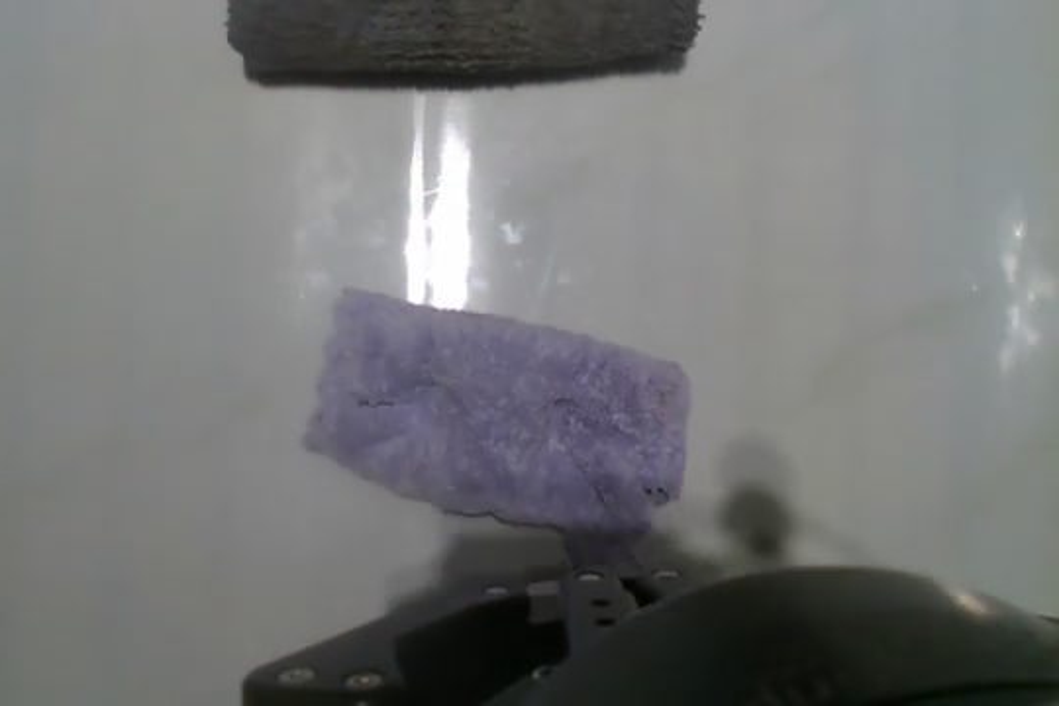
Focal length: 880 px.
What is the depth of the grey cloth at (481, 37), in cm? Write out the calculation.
Actual size ≈ 18.7 cm
Edge pixels: (228, 37), (695, 37)
Size in the image = 695 − 228 = 467 px
Depth = focal length × actual size / size in the image = 880 × 18.7 / 467 = 35.2 cm
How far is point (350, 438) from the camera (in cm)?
35.6
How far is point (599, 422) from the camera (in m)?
0.345
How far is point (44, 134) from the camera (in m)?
0.389
